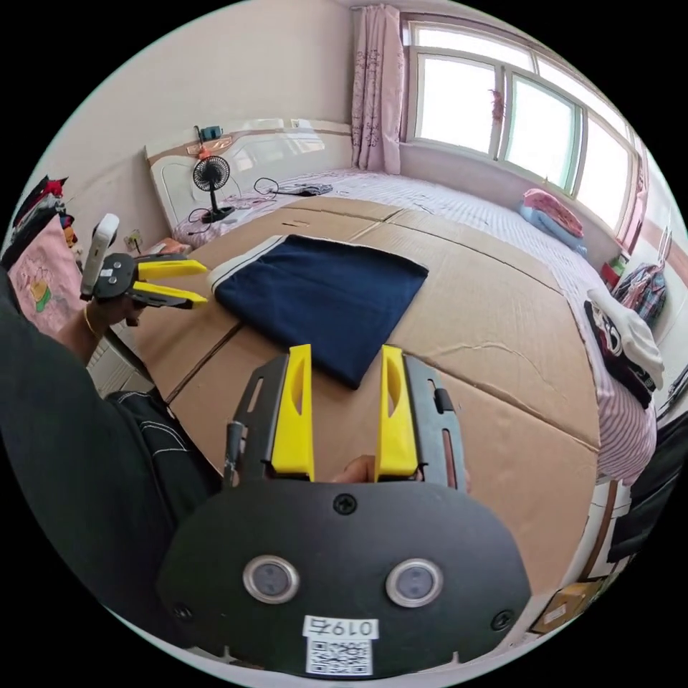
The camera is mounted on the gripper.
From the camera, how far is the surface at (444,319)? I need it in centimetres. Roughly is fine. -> The depth of the surface at (444,319) is 37 centimeters.
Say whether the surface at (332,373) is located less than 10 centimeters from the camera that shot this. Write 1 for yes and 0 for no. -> 0
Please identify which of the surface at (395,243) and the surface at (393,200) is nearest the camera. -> Looking at the surface at (395,243) and the surface at (393,200), the camera sits closer to the surface at (395,243).
